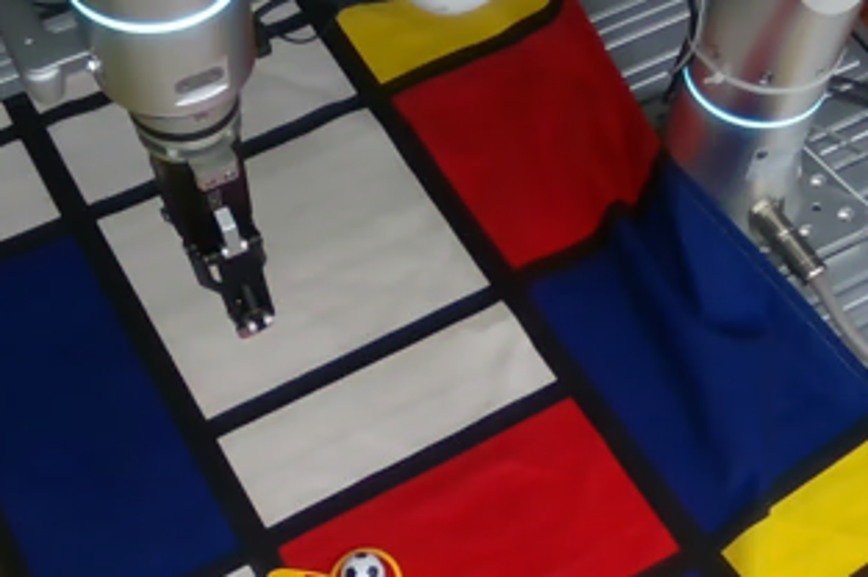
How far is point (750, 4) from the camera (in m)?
0.985
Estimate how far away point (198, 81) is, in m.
0.724
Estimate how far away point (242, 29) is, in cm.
72.6
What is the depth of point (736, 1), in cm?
99.6
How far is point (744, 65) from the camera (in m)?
1.030
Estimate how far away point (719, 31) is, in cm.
102.7
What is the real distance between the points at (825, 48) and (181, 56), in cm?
55.4
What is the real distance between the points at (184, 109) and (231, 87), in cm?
3.1
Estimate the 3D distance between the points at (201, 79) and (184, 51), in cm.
2.3
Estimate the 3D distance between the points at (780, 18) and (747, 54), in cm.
4.7
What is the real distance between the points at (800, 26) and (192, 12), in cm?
51.7
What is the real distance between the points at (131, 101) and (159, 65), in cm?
4.1
